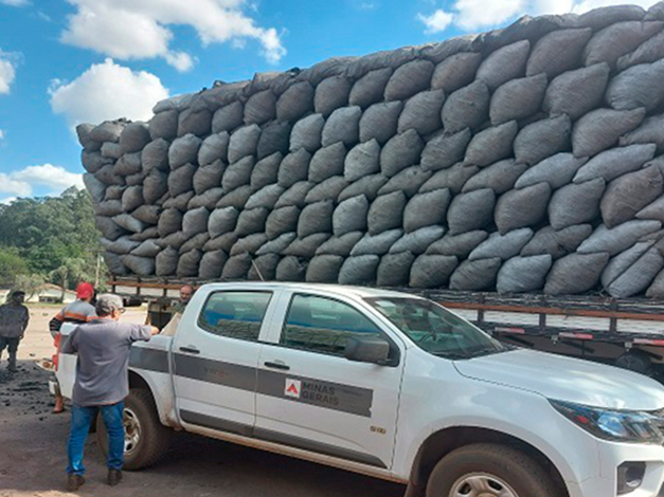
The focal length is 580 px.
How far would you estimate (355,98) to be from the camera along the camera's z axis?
6.75 meters

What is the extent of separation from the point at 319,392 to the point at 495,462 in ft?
3.76

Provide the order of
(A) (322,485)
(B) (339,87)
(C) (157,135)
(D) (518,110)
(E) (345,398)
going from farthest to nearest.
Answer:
1. (C) (157,135)
2. (B) (339,87)
3. (D) (518,110)
4. (A) (322,485)
5. (E) (345,398)

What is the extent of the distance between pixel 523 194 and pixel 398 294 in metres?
1.92

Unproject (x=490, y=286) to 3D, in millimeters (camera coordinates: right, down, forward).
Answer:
(1532, 362, 5575)

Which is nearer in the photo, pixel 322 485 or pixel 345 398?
pixel 345 398

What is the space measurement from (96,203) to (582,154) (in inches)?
291

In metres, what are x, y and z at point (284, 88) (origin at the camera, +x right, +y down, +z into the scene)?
(-0.60, -2.04, 7.42)

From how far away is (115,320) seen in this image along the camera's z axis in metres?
4.32

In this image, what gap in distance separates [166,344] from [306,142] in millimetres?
3437

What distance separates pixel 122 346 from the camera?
4.24 metres

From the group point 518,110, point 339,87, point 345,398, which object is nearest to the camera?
point 345,398

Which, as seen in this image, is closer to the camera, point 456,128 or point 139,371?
point 139,371

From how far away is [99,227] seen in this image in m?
9.51

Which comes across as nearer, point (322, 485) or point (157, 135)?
point (322, 485)

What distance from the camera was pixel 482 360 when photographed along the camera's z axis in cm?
334

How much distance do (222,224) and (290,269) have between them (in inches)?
52.8

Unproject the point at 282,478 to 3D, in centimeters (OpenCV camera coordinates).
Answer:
(-38, 174, 442)

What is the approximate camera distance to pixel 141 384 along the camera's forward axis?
4.61 metres

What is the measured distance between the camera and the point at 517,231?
5.46 m

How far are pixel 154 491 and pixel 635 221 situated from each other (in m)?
4.33

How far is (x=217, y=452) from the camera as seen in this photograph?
5087 mm

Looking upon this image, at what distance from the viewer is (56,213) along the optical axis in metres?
77.0
